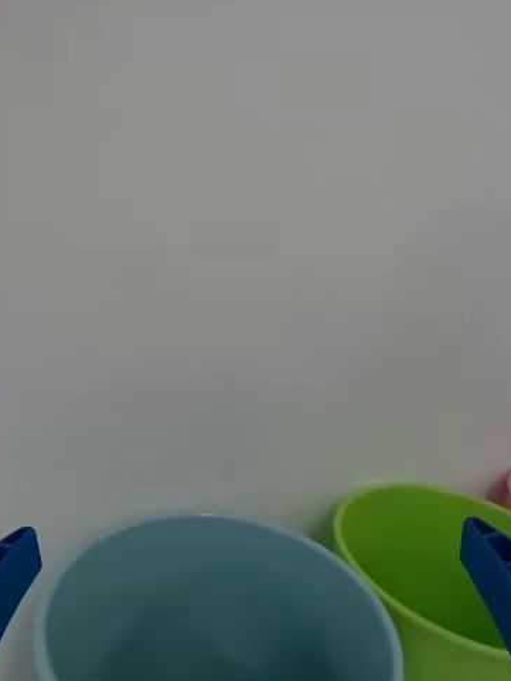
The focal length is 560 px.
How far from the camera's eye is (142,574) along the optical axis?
0.307 metres

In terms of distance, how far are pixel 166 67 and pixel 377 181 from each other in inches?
5.18

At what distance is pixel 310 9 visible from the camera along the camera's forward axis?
28.2cm

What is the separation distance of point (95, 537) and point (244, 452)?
9.8 centimetres

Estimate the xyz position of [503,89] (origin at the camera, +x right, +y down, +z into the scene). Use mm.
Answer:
(150, -151, 346)

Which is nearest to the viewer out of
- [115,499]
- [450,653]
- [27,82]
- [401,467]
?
[27,82]

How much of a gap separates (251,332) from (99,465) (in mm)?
110

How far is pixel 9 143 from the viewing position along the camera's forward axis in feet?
0.784

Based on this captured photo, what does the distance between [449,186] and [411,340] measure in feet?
0.323

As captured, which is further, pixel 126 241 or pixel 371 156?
pixel 371 156

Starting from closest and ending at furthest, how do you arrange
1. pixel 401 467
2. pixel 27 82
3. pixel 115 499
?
1. pixel 27 82
2. pixel 115 499
3. pixel 401 467

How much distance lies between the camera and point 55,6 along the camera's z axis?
23.5 centimetres

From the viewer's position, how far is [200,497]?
33.1 cm

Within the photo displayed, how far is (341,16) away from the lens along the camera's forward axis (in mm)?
290

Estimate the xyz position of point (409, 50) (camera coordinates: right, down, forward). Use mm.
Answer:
(84, -157, 312)

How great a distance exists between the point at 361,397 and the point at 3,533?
8.93 inches

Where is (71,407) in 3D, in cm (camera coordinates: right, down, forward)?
(-9.3, 3.4, 28.0)

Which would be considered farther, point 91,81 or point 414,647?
point 414,647

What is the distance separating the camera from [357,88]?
30.4cm

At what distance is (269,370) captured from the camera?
327 mm

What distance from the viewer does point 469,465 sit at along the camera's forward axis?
0.440 m

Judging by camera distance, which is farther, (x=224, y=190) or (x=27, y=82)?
(x=224, y=190)

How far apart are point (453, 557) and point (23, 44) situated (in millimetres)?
408
